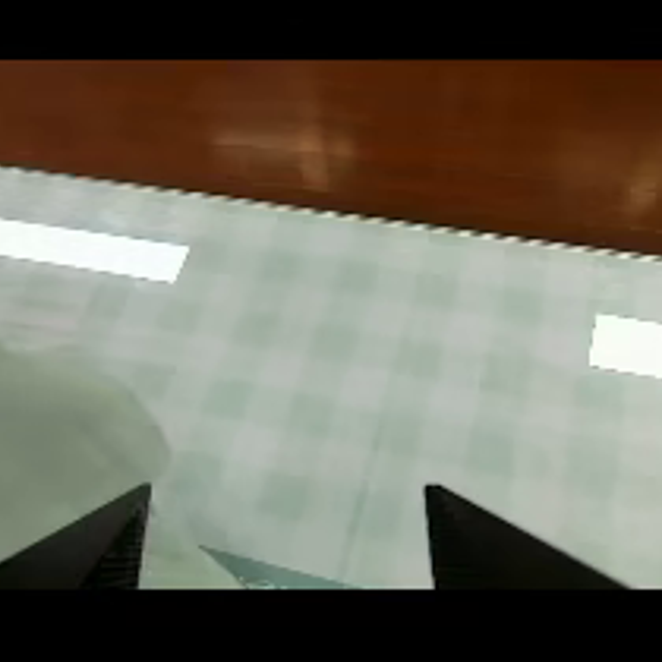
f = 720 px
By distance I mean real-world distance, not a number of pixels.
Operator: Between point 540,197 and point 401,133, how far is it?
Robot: Going straight from point 401,133 to point 540,197 covers 14.6 centimetres.
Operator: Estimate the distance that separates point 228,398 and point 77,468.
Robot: The estimated distance from point 77,468 to point 228,398 is 14.5 centimetres.
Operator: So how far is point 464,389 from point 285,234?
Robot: Going straight from point 464,389 to point 285,234 covers 24.6 centimetres.
